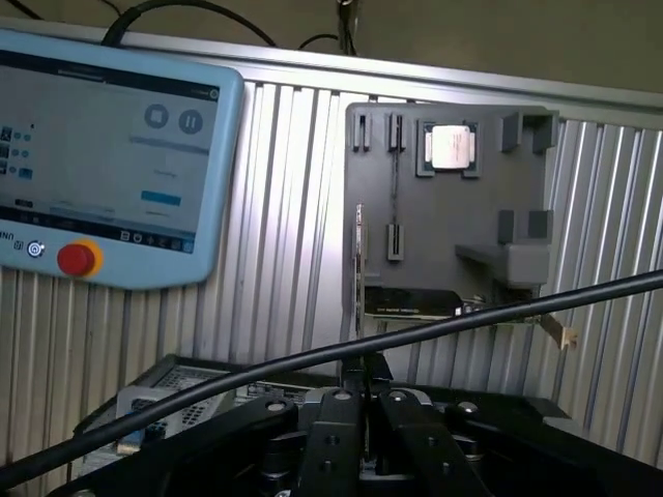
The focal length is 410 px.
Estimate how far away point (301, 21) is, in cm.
120.5
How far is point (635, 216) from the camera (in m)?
0.430
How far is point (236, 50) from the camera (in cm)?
42.0
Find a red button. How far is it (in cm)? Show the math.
Position in the image: (76, 260)
Edges: (76, 244), (76, 275)
Apparent size = 275 − 244 = 31 px
Physical size ≈ 2.9 cm
Distance = focal length × physical size ÷ apparent size = 410 × 2.9 ÷ 31 = 38.4 cm
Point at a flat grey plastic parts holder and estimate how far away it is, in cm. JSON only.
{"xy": [523, 136], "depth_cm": 41.8}
